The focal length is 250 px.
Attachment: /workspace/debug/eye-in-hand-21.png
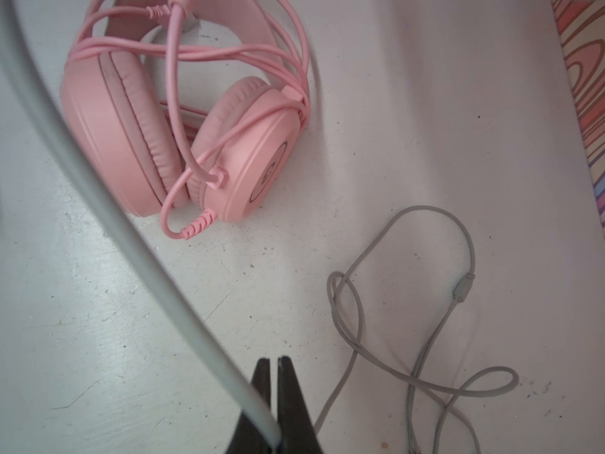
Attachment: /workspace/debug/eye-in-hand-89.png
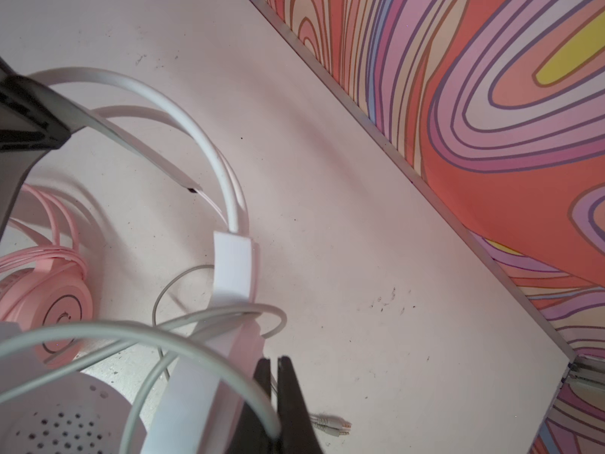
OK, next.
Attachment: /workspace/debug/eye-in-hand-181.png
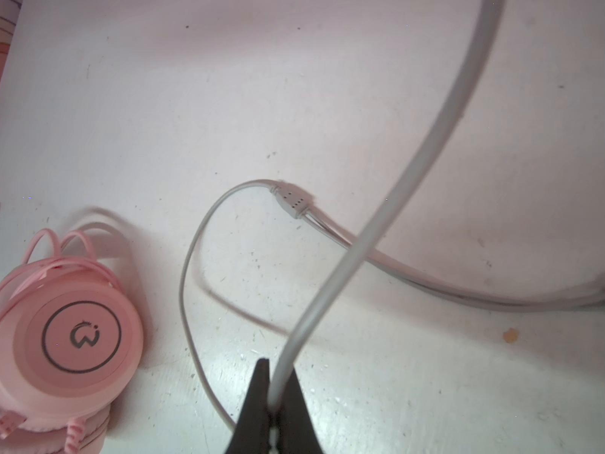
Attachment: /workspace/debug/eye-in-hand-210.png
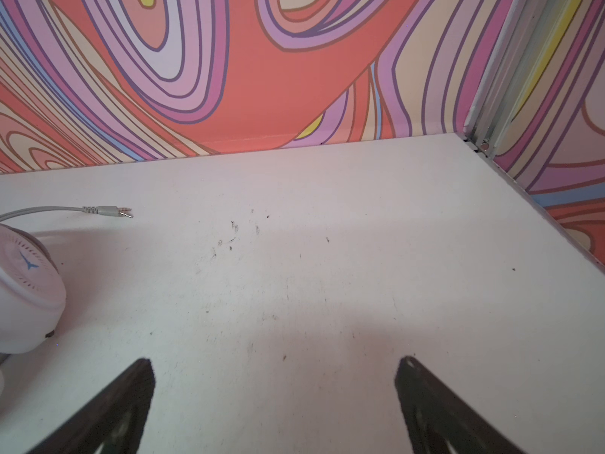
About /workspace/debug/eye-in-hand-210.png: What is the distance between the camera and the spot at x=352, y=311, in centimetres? 20.3 cm
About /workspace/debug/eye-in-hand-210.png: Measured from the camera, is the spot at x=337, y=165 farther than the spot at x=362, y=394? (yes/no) yes
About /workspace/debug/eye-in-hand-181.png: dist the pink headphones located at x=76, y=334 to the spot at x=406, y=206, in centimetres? 25.2 cm
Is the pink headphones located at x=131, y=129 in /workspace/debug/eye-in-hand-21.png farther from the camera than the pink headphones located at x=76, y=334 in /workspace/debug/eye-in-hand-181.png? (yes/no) no
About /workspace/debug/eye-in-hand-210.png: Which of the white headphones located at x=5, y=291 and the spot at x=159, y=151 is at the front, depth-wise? the white headphones located at x=5, y=291
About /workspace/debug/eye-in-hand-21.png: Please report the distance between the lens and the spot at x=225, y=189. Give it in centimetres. 15.4 cm
